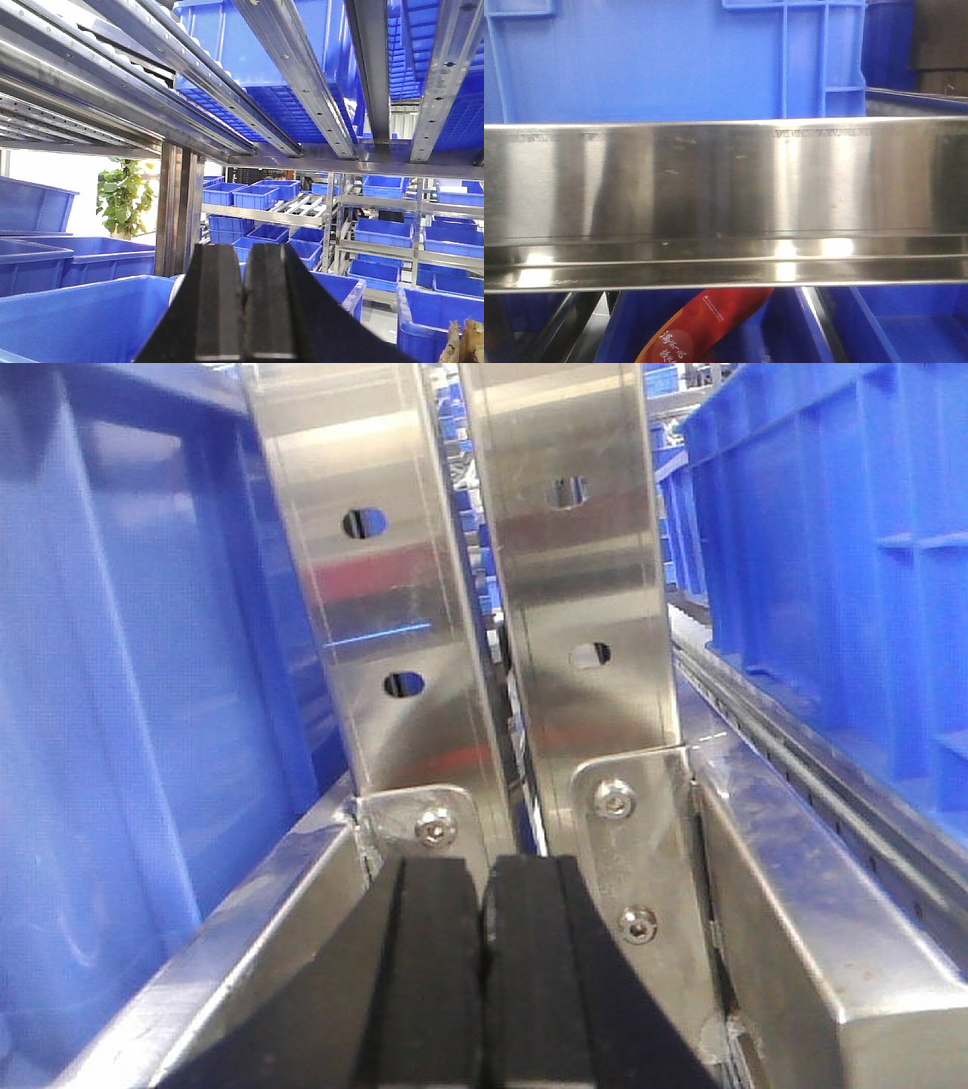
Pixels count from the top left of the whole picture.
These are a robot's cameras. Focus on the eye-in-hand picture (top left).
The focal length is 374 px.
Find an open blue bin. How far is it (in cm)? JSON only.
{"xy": [84, 317], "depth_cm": 59.1}
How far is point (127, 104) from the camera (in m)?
0.702
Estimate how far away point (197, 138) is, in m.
0.933
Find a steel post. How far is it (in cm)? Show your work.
Pixel: (178, 204)
Edges: (158, 208), (199, 211)
Size in the image = √((199 − 158)² + (211 − 208)²) = 41 px
True size ≈ 11.5 cm
Distance from the camera = focal length × true size ÷ size in the image = 374 × 11.5 ÷ 41 = 104.9 cm
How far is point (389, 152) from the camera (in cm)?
95.2
